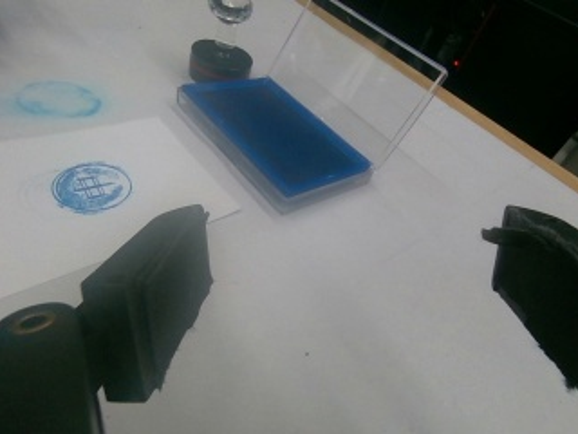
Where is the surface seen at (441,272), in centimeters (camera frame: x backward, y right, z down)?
(-24.7, 9.9, 3.6)

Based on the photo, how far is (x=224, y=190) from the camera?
25.2 centimetres

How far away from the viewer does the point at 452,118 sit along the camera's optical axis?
436 mm

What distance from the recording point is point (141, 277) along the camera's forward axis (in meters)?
0.067

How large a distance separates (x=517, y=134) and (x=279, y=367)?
176.8 cm

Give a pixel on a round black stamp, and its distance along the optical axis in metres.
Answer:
[219, 56], 0.337 metres

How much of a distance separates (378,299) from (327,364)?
53mm

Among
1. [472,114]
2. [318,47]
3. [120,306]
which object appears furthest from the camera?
[472,114]

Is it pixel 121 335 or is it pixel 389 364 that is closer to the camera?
pixel 121 335

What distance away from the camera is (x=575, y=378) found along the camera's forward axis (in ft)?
0.221

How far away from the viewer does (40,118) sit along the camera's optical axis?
0.850 feet

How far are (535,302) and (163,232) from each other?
7.8 centimetres

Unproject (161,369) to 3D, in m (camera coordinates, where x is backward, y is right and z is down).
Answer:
(-0.072, -0.023, 0.027)

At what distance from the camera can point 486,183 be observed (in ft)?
1.140

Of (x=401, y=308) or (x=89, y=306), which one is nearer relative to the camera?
(x=89, y=306)

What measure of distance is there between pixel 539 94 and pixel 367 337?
1.704 meters

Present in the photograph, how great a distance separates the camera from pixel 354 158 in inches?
11.39

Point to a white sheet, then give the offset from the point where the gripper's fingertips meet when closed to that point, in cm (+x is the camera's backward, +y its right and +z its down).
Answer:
[20,212], offset (-9.3, -15.0, -0.9)

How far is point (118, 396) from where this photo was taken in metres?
0.069
